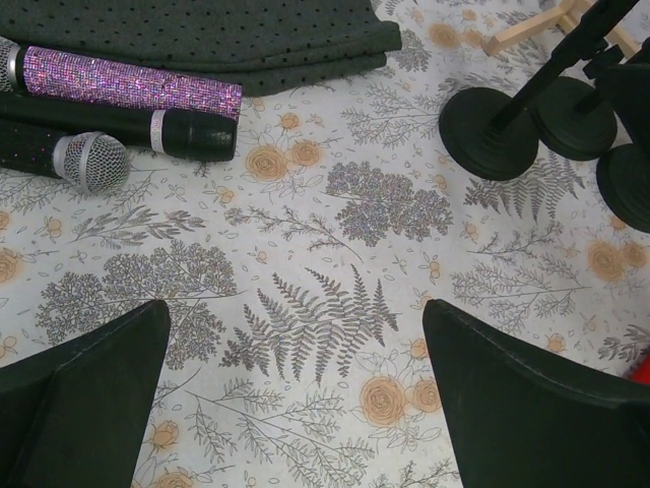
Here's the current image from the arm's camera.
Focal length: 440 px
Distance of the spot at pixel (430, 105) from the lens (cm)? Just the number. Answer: 49.0
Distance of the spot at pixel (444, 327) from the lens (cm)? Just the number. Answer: 13.2
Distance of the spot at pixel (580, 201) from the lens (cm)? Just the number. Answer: 49.0
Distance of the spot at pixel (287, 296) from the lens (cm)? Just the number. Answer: 37.7
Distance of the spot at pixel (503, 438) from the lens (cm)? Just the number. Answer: 9.4
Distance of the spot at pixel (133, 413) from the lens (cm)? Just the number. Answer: 11.3
